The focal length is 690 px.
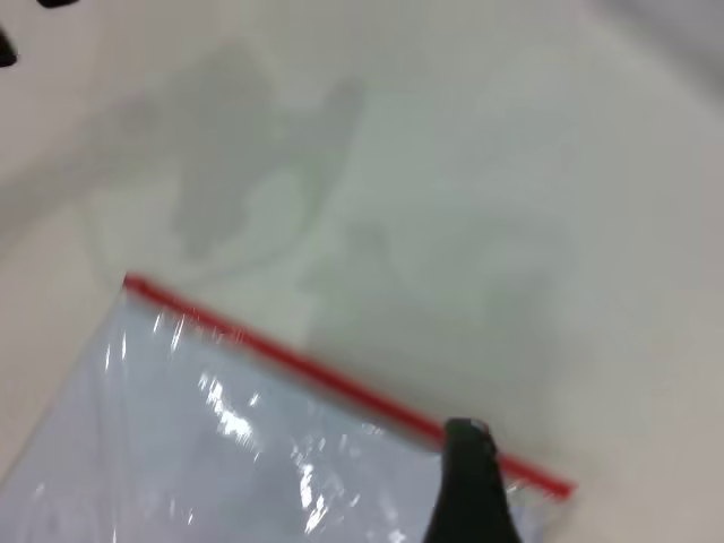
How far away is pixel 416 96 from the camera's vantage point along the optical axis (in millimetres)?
456

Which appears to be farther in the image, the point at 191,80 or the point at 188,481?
the point at 191,80

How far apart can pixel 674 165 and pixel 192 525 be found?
1.106 feet

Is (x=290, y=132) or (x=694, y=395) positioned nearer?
(x=694, y=395)

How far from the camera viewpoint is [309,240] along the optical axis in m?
0.449

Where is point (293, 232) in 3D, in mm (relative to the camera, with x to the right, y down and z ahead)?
(-42, -29, 456)

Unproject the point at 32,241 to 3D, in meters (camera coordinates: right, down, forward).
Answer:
(-0.245, -0.027, 0.525)

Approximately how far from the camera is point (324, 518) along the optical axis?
1.232 feet

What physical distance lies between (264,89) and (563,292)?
0.264 meters

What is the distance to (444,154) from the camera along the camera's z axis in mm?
432

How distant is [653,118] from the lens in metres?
0.394

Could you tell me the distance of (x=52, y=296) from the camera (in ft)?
1.637

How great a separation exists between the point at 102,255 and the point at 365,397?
0.769 ft

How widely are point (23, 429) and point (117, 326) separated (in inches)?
3.59

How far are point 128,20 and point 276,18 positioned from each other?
14.4 cm

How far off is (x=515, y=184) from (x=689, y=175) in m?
0.092

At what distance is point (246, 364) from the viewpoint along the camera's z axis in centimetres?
42.7

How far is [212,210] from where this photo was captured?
484 millimetres

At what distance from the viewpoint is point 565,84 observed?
16.58 inches

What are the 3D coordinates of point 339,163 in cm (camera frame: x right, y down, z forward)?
(-1.1, -7.6, 45.9)
